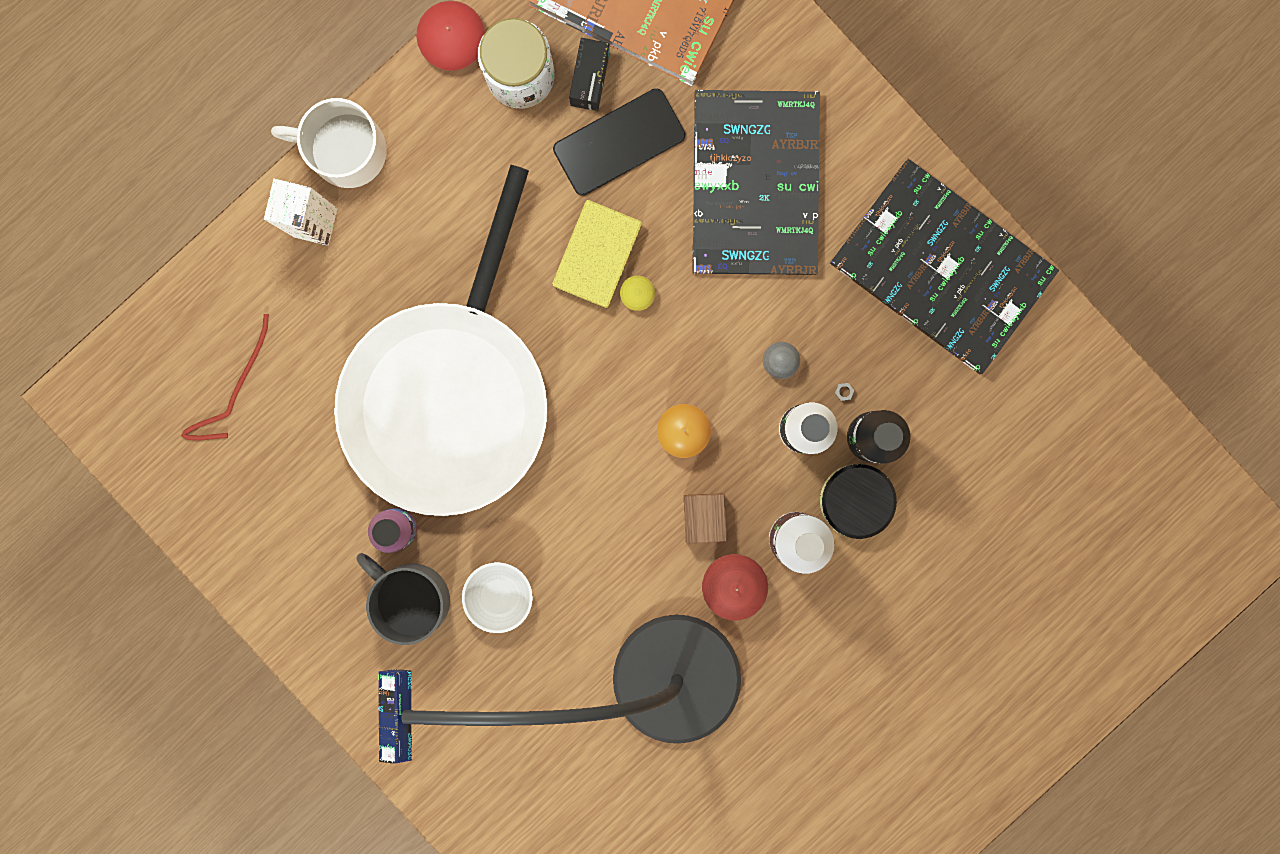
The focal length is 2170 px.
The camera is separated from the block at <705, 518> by 2.45 m.
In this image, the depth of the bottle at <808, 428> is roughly 2.32 m.
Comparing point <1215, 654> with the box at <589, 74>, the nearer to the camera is the box at <589, 74>.
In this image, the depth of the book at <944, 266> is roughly 2.47 m.
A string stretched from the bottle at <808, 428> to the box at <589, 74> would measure 0.47 m.
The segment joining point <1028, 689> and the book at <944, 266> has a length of 0.49 m.
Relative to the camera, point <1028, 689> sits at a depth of 2.49 m.
